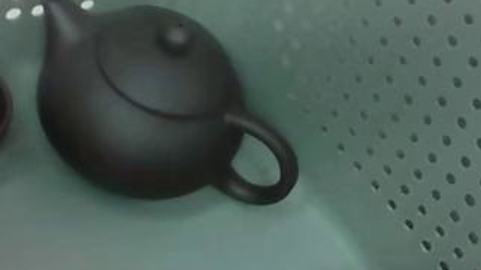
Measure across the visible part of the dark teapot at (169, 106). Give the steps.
True size ≈ 7.0 cm
Edge pixels: (163, 197), (176, 13)
Apparent size = √((176 - 163)² + (197 - 13)²) = 184 px
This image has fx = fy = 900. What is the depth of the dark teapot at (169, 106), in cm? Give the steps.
Distance = focal length × true size / apparent size = 900 × 7.0 / 184 = 34.2 cm
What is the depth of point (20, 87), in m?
0.359
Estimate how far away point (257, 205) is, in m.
0.357
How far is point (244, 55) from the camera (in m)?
0.382
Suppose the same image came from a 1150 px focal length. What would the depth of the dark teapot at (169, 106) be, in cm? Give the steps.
Distance = focal length × true size / apparent size = 1150 × 7.0 / 184 = 43.8 cm
